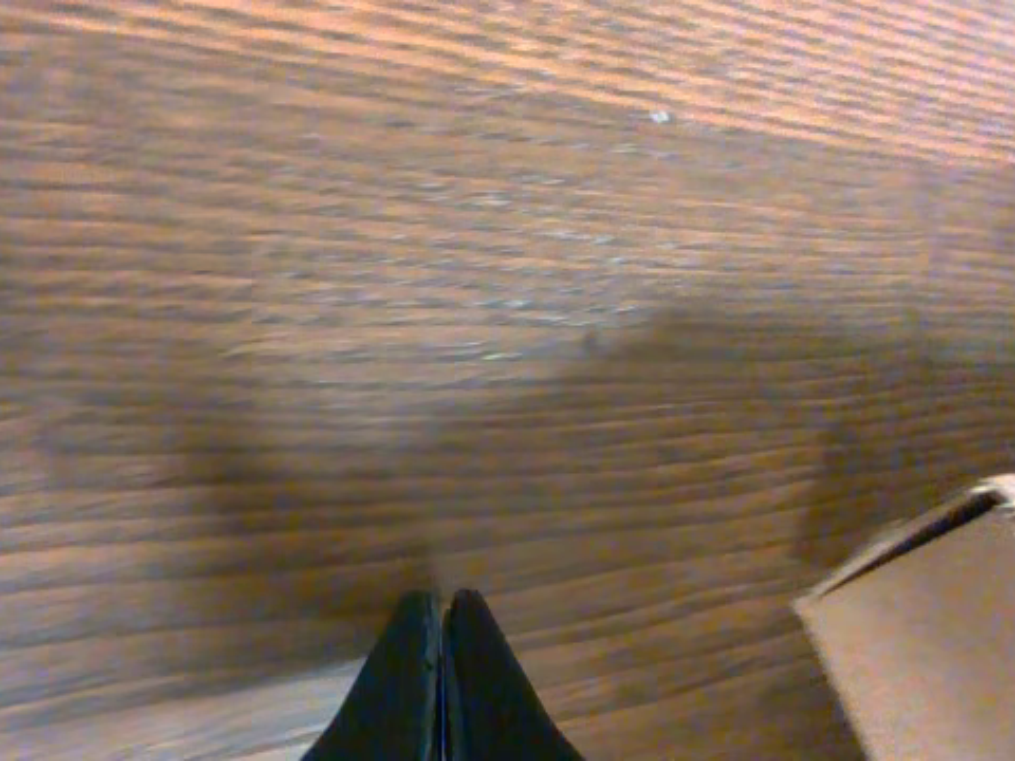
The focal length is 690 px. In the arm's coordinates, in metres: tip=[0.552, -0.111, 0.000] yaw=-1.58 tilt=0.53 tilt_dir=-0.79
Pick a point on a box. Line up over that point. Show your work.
Box: pixel (969, 620)
Where the gripper would land: (430, 603)
Gap right in the image ≈ 0.071 m
Gap up in the image ≈ 0.000 m
Image right, in the arm's axes = (cos(yaw), sin(yaw)) = (cos(-1.58), sin(-1.58)) = (-0.009, -1.000)
Image up, in the arm's axes = (-sin(yaw), cos(yaw)) = (1.000, -0.009)
Move = gap right × image right + gap up × image up = 0.071 × (-0.009, -1.000) + 0.000 × (1.000, -0.009) = (-0.001, -0.071) m
Target = tip + move = (0.552, -0.111) + (-0.001, -0.071) = (0.551, -0.182) m
Length of the move = √((-0.001)² + (-0.071)²) = 0.071 m
Already lined up (within 0.02 m)? 0.071 ≥ 0.02, so no
